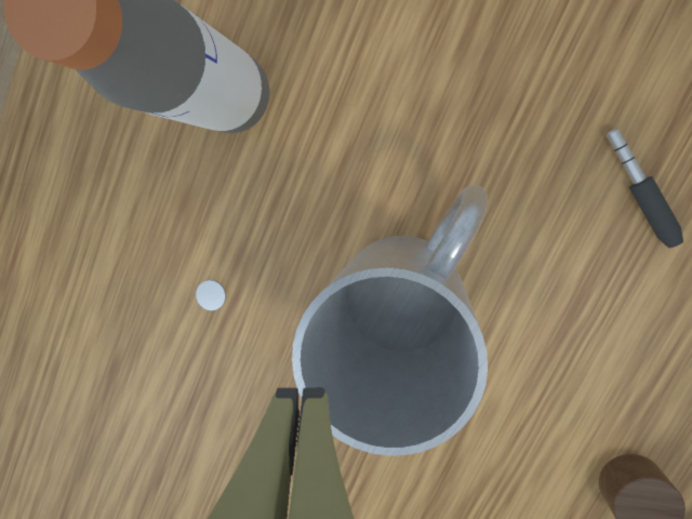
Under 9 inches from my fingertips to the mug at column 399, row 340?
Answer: yes
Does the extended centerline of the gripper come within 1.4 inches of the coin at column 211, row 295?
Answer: no
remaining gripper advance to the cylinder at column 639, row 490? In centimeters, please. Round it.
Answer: 9
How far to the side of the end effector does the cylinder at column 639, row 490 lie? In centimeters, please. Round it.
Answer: right 16
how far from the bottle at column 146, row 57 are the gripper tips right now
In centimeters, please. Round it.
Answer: 13
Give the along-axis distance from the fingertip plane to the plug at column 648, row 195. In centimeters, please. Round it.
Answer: 14
